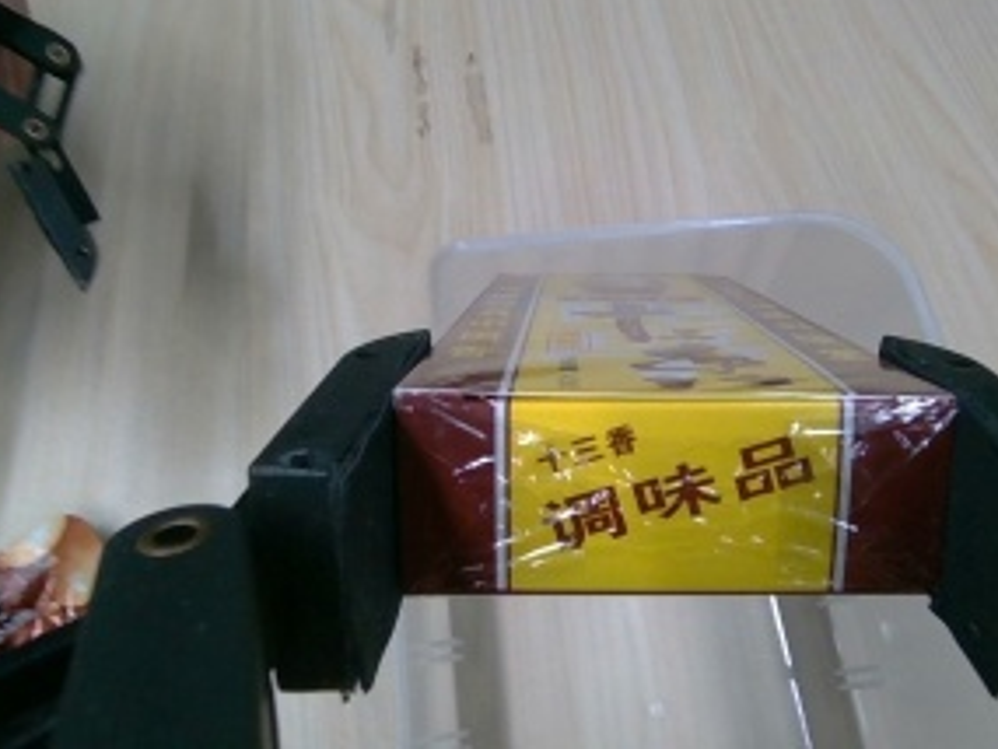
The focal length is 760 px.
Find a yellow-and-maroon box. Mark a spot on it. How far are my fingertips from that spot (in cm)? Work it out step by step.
Where the fingertips would meet: pixel (637, 374), depth ≈ 11.2 cm
Yellow-and-maroon box: pixel (663, 442), depth ≈ 7.7 cm
Ahead = object depth - fingertip depth = 7.7 - 11.2 = -3.5 cm
Right of the fingertips ≈ 0.0 cm
Down from the fingertips ≈ 0.5 cm
Distance = √(ahead² + right² + down²) = √((-3.5)² + 0.0² + 0.5²) = 3.5 cm
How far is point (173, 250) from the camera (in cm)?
29.1
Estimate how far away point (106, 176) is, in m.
0.303
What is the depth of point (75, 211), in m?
0.223
